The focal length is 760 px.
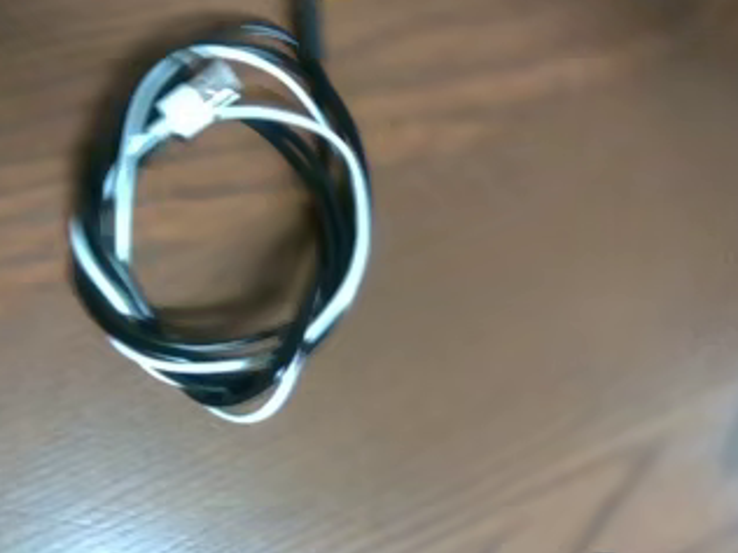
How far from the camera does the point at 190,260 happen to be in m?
0.298

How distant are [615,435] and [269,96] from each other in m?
0.237

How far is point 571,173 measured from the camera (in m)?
0.395

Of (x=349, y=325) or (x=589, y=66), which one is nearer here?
(x=349, y=325)

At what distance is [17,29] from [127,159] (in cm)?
6.6

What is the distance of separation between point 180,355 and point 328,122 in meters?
0.115

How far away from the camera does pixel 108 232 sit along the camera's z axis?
271mm

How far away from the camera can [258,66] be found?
31.2cm

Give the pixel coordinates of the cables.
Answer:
(106, 260)

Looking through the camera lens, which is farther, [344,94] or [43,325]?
[344,94]

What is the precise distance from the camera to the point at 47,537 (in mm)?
263

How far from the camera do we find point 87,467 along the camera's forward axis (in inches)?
10.71

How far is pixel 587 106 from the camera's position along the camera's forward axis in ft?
1.322

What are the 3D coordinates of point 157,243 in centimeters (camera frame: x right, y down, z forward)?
(-8.4, -1.3, 29.3)

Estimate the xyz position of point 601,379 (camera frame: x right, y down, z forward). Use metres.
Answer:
(0.113, 0.052, 0.395)

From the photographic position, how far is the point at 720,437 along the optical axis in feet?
1.413

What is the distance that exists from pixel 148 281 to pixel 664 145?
0.281 meters
